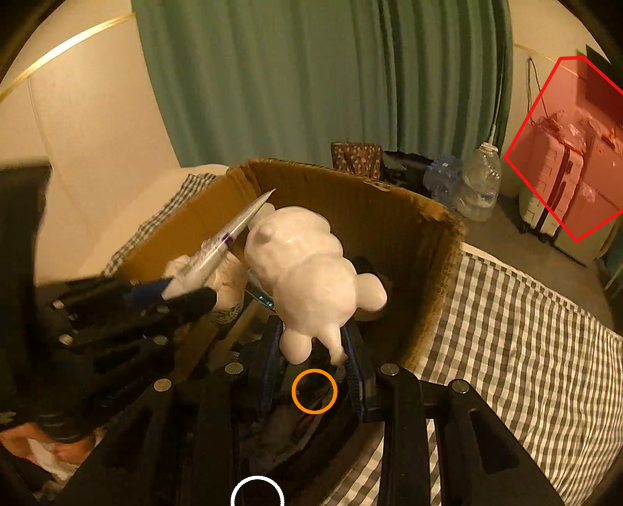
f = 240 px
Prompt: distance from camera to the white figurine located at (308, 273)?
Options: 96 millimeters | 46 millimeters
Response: 96 millimeters

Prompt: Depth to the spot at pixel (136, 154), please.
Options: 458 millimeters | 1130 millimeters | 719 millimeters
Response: 458 millimeters

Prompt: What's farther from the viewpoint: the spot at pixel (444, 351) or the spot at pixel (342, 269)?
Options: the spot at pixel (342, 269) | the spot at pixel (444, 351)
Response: the spot at pixel (444, 351)

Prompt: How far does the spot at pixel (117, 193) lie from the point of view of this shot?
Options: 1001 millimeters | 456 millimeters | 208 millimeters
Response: 456 millimeters

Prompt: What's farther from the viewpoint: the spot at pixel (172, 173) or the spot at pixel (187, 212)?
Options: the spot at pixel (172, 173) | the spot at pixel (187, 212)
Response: the spot at pixel (172, 173)

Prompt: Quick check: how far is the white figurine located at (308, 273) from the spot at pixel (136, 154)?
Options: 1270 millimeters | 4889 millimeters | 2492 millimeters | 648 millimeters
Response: 648 millimeters

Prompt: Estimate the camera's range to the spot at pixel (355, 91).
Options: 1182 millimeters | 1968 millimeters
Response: 1182 millimeters

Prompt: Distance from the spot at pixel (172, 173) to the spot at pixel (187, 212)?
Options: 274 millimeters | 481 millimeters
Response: 481 millimeters

